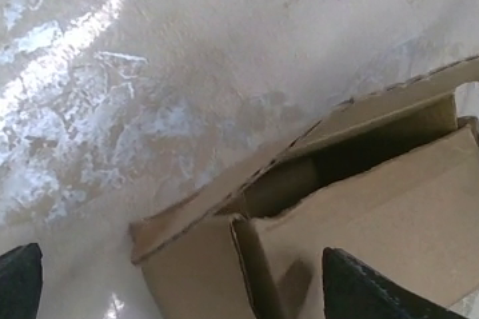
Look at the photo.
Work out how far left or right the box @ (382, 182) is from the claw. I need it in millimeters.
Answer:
66 millimetres right
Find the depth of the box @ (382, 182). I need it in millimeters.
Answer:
171 millimetres
